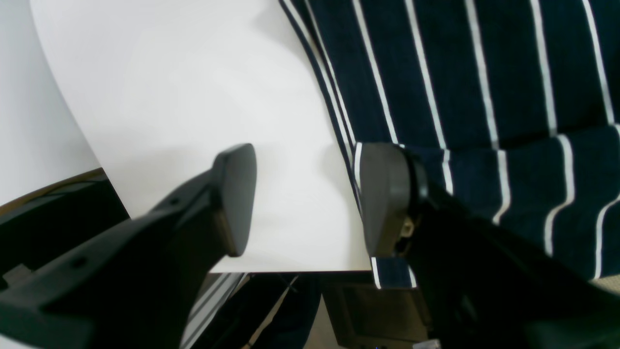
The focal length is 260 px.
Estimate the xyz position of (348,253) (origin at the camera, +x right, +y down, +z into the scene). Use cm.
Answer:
(2.8, 6.4, 22.1)

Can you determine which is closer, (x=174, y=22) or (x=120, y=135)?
(x=174, y=22)

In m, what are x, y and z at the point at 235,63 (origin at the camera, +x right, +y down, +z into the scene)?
(-0.059, -0.084, 0.194)

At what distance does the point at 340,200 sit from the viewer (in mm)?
204

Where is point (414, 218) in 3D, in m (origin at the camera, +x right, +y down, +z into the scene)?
(0.030, 0.013, 0.080)

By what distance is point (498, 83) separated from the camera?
0.14 m

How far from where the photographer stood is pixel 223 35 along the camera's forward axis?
7.44 inches

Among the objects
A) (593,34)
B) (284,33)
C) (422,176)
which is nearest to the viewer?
(422,176)

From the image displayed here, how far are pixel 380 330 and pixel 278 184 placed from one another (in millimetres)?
588

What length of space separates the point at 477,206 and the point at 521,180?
1.09 inches

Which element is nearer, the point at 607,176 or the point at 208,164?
the point at 607,176

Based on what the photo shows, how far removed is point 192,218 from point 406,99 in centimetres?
13.6

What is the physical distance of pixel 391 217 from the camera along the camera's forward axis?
80 millimetres

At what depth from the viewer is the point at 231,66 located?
196mm

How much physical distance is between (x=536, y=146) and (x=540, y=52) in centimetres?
4.8

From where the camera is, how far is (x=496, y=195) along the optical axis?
159 mm

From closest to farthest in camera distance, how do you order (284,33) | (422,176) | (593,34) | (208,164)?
(422,176)
(593,34)
(284,33)
(208,164)

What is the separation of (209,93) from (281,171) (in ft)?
0.28

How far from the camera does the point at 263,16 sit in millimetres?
173

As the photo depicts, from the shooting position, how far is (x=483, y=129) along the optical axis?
151 mm

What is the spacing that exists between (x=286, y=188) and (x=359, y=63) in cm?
11.1

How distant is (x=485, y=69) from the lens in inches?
5.47

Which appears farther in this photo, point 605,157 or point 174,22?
point 174,22
